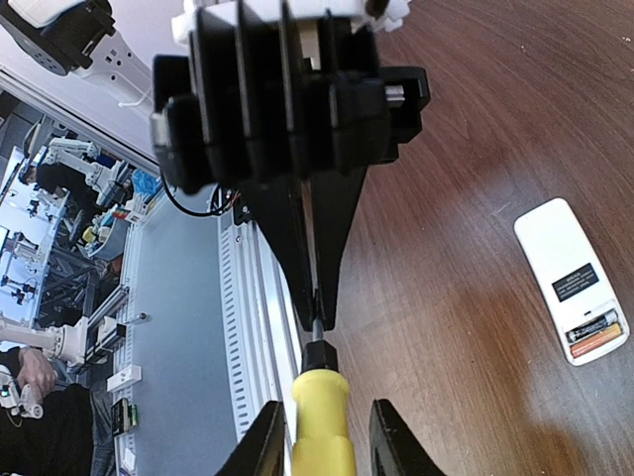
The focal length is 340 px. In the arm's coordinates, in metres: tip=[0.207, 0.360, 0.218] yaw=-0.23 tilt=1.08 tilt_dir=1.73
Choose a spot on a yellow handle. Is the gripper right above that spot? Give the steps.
Yellow handle: pixel (322, 432)
Where the gripper would land: (327, 416)
Gap right in the image ≈ 0.006 m
Gap up in the image ≈ -0.005 m
Image right, in the arm's axes = (cos(yaw), sin(yaw)) = (cos(-0.23), sin(-0.23)) = (0.974, -0.228)
Image up, in the arm's axes = (-sin(yaw), cos(yaw)) = (0.228, 0.974)
Move = gap right × image right + gap up × image up = 0.006 × (0.974, -0.228) + (-0.005) × (0.228, 0.974) = (0.005, -0.006) m
Target = tip + move = (0.207, 0.360) + (0.005, -0.006) = (0.212, 0.354) m
Length of the move = √(0.005² + (-0.006)²) = 0.008 m
Lined up (within 0.02 m)? 0.008 < 0.02, so yes
